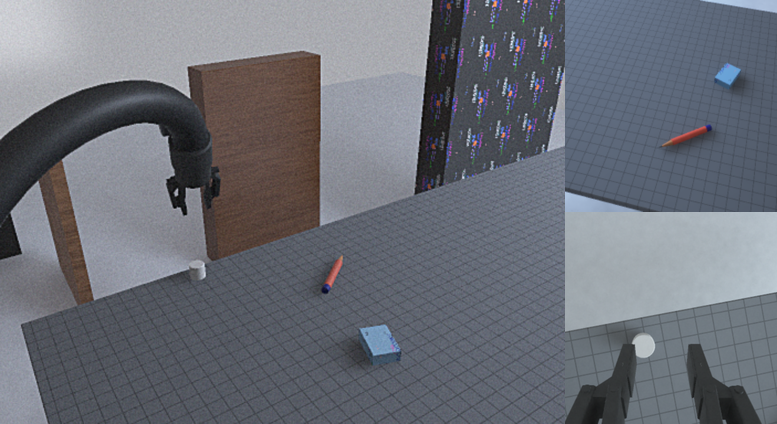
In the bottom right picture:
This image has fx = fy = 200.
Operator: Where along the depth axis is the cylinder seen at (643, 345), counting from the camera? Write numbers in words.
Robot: two hundred fifty-nine millimetres
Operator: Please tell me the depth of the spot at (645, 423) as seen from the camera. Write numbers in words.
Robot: two hundred ninety millimetres
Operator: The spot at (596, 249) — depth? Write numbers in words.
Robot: one thousand one hundred forty-four millimetres
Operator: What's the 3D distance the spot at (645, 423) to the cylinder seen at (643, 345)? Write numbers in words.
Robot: one hundred twenty-five millimetres
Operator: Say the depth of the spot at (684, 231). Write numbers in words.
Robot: one thousand two hundred twenty-two millimetres
